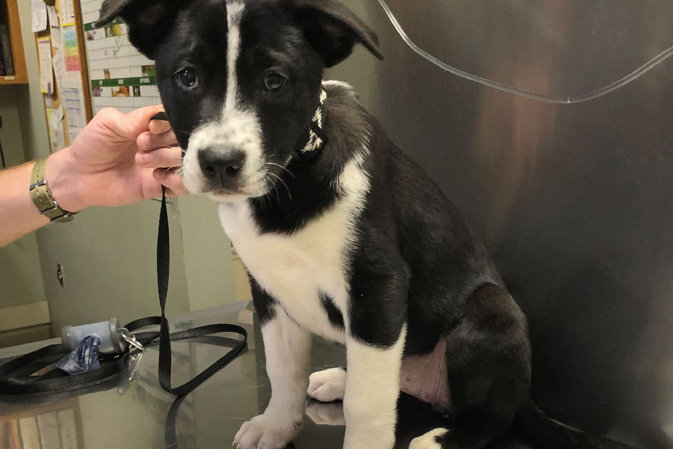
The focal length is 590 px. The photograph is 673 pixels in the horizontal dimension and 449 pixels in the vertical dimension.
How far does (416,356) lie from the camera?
110 centimetres

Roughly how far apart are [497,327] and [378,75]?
2.31 feet

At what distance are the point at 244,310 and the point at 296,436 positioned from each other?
76 cm

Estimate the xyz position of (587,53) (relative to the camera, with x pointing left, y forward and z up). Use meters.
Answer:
(-0.42, 1.00, 0.28)

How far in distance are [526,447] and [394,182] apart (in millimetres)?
505

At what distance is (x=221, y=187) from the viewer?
0.78 meters

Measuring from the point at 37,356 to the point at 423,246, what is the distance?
0.99m

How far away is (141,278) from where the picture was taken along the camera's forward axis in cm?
270

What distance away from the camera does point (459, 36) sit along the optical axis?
1223mm

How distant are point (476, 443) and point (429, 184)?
0.45 meters

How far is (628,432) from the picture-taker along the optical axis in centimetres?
103

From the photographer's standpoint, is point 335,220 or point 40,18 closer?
point 335,220

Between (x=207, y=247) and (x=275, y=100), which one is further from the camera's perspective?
(x=207, y=247)

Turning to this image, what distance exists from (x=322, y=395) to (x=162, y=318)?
0.36 meters

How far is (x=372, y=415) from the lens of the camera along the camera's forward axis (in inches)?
35.1

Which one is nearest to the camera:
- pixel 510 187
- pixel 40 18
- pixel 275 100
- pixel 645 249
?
pixel 275 100

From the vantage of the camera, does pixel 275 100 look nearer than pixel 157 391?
Yes

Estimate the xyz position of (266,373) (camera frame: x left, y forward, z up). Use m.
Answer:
(0.16, 1.31, -0.33)

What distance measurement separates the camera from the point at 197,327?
1606mm

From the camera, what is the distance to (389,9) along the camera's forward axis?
54.0 inches

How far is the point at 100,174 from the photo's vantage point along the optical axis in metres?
1.37

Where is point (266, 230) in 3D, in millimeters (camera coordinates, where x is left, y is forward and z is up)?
(107, 906, -9)

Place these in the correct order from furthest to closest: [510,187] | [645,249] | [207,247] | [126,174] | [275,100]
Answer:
1. [207,247]
2. [126,174]
3. [510,187]
4. [645,249]
5. [275,100]
